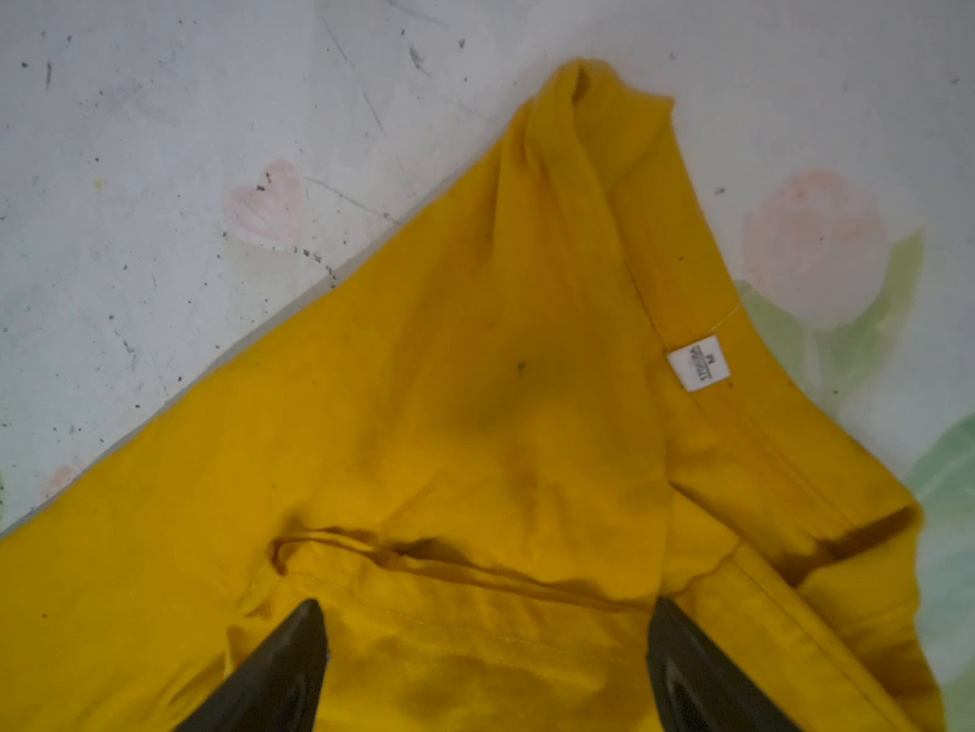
For the fingertips to meet the white label, what sideways, vertical and forward/back shift is required?
7.3 cm to the right / 3.1 cm up / 6.3 cm forward

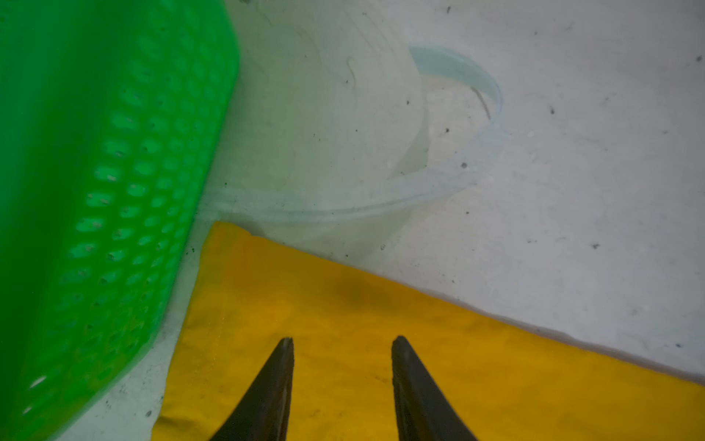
For the fingertips to meet the green perforated basket at pixel (95,191), what sideways, vertical and forward/back shift is required?
7.2 cm to the left / 6.0 cm up / 0.7 cm forward

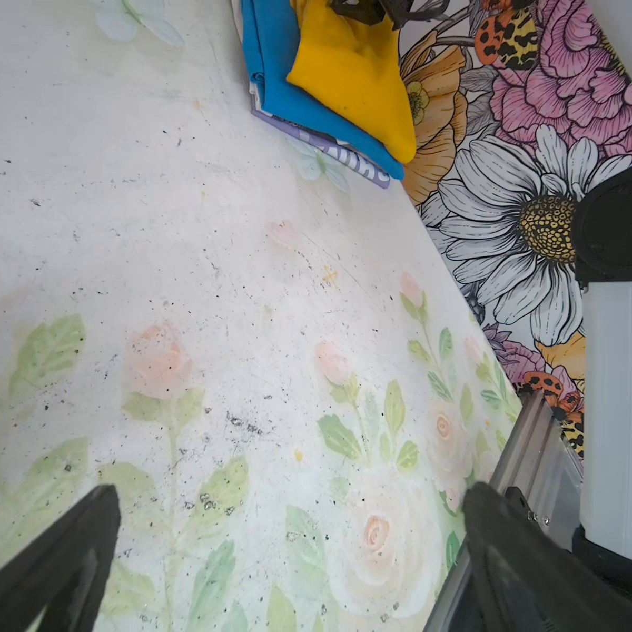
For the fingertips to meet the folded bright blue t-shirt at pixel (276,87), what sideways, vertical and forward/back shift is required?
1.3 cm to the left / 11.1 cm up / 37.3 cm forward

